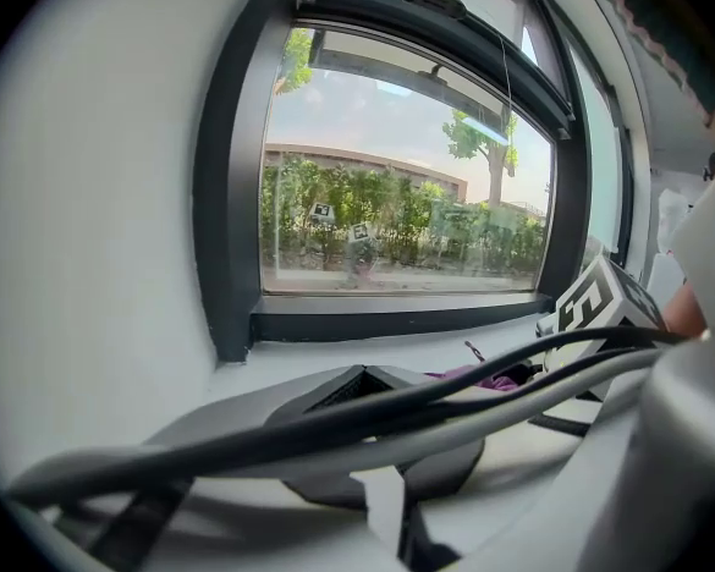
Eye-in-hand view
* **point [329, 121] distance from lens:** 26.3 cm.
* **distance from camera to point [374, 170]:** 31.1 cm.
* **sensor-to-point [380, 262] distance:** 37.4 cm.
* **viewer distance to point [218, 301]:** 18.9 cm.
